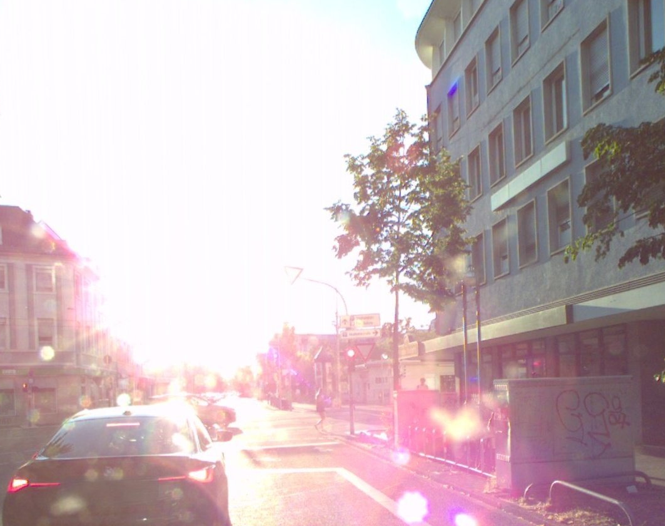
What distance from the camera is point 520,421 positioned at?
8.68 metres

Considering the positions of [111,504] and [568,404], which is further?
[568,404]

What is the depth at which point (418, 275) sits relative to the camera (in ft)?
55.8

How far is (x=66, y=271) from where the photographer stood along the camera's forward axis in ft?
136

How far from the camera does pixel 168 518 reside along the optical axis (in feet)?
14.2

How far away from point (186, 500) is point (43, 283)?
133 ft

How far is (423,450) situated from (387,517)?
238 inches

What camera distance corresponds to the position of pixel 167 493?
4446 mm

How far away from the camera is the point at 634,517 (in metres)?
6.24

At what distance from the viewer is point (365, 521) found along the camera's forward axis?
6.91 metres

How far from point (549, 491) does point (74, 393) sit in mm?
38090

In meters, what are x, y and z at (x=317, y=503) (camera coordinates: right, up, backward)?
(-0.22, -3.30, -8.01)

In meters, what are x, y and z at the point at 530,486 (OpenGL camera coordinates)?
(2.90, -3.21, -8.51)

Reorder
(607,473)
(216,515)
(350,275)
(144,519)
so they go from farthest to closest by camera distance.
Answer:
(350,275)
(607,473)
(216,515)
(144,519)

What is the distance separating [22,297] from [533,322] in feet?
116

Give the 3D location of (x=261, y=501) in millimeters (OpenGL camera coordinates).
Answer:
(-1032, -3356, -8225)

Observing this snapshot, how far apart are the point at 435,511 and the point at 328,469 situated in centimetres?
466

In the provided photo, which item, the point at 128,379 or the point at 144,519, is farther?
the point at 128,379

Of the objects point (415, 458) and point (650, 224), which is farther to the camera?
point (415, 458)

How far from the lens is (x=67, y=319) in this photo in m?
40.8

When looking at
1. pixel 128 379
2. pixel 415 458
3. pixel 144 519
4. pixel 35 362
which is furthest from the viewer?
pixel 128 379

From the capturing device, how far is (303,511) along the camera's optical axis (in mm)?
7387

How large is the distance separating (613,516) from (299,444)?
40.7 ft
